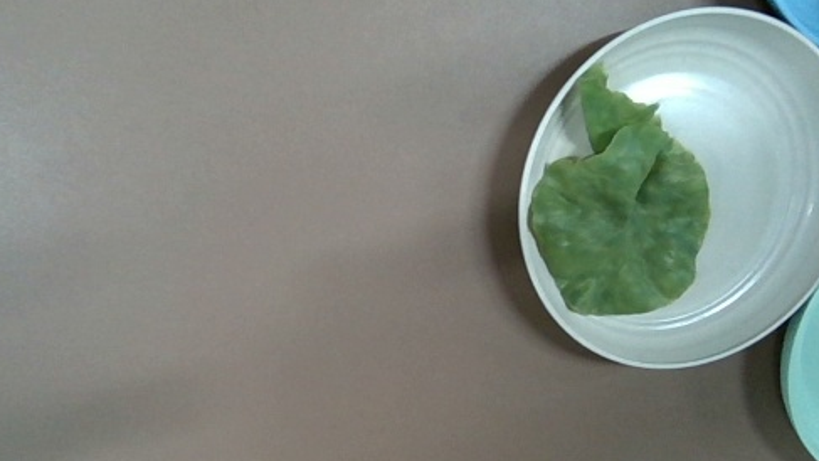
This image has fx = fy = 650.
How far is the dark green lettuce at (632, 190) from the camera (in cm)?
35.7
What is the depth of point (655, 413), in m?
0.418
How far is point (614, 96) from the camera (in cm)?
33.7
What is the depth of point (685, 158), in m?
0.364
